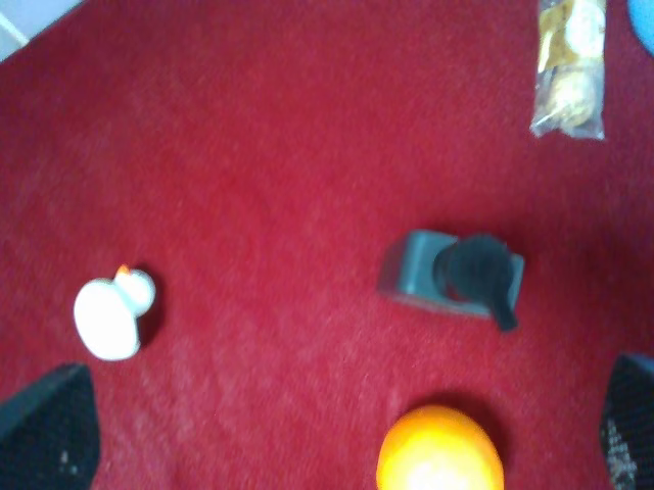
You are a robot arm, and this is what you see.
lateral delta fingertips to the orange 5.5 cm right
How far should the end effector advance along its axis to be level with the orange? 17.8 cm
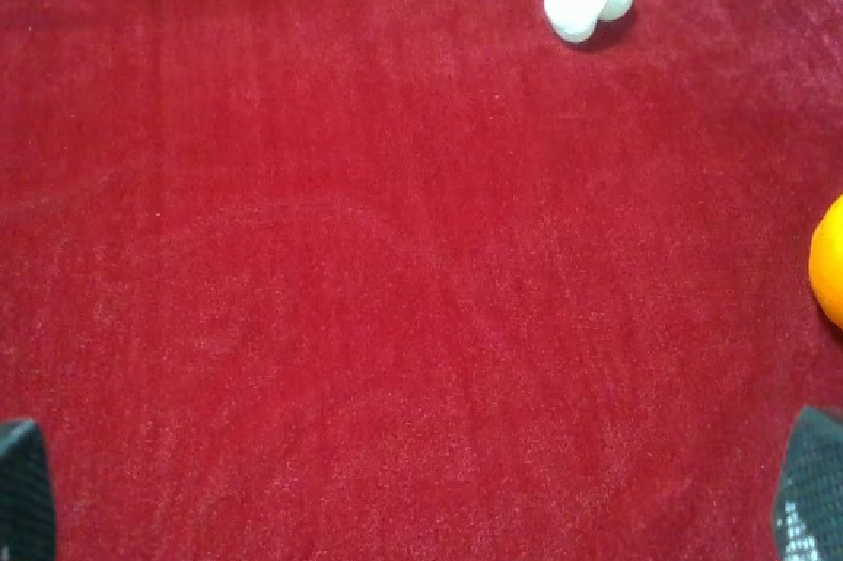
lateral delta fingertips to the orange 18.8 cm right
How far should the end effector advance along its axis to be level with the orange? 25.2 cm
